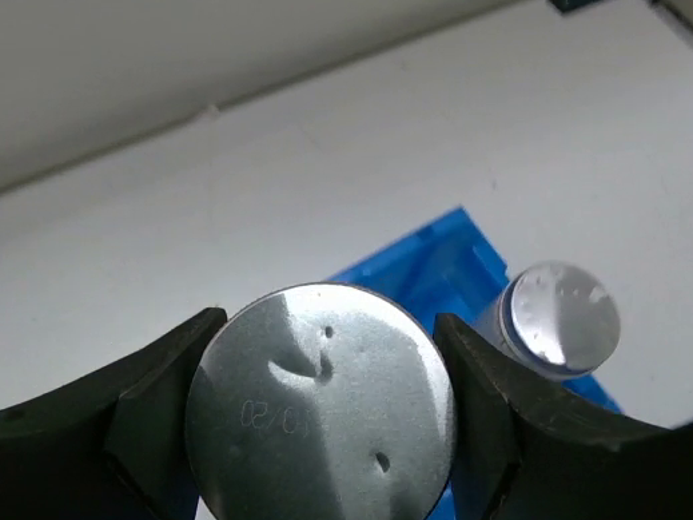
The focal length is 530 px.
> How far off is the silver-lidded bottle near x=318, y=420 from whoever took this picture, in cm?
11.0
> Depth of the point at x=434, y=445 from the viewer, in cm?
10.8
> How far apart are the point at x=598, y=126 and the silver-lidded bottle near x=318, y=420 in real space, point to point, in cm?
50.5
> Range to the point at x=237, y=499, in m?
0.106
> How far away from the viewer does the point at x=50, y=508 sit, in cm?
6.5
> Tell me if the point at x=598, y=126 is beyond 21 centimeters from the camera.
yes
